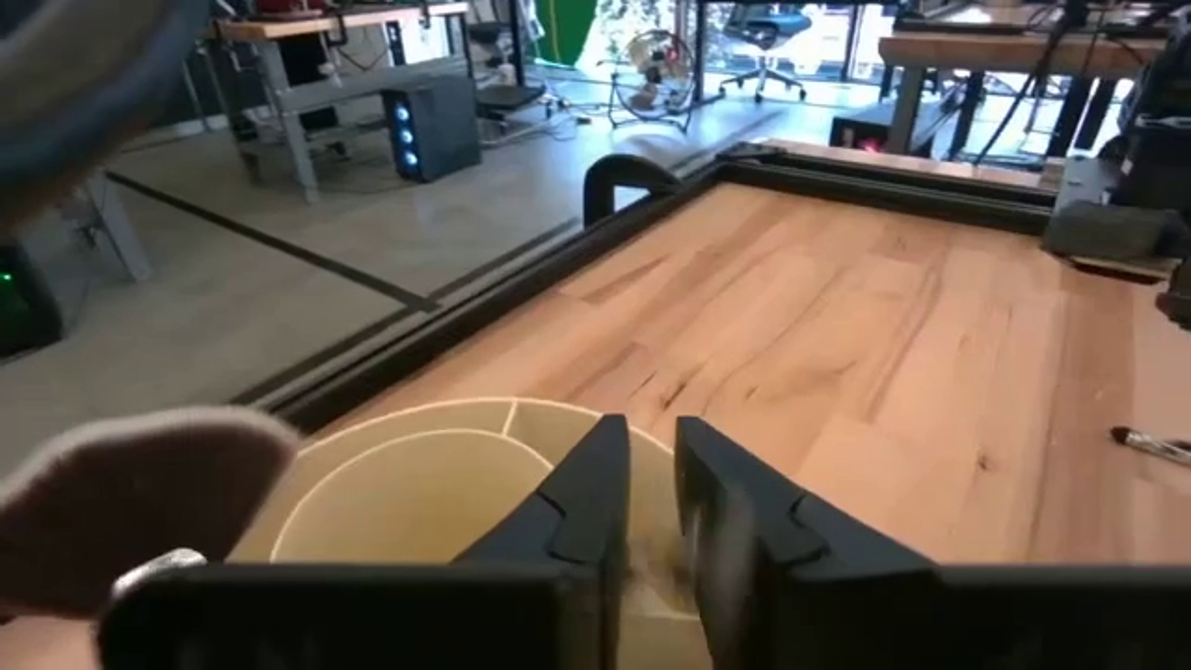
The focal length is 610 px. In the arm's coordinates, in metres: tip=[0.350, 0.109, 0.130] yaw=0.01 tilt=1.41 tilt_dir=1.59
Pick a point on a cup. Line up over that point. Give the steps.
Cup: pixel (410, 488)
Where the gripper would land: (659, 635)
Gap right in the picture ~ -0.059 m
Gap up in the picture ~ 0.024 m
Picture right, in the arm's axes = (cos(yaw), sin(yaw)) = (cos(0.01), sin(0.01)) = (1.000, 0.010)
Picture up, in the arm's axes = (-sin(yaw), cos(yaw)) = (-0.010, 1.000)
Move = gap right * picture right + gap up * picture up = -0.059 * (1.000, 0.010) + 0.024 * (-0.010, 1.000) = (-0.059, 0.023) m
New position = tip + move = (0.350, 0.109) + (-0.059, 0.023) = (0.291, 0.132) m
Length of the move = sqrt((-0.059)**2 + 0.023**2) = 0.063 m
Lined up before moving (within 0.02 m)? 0.063 >= 0.02, so no
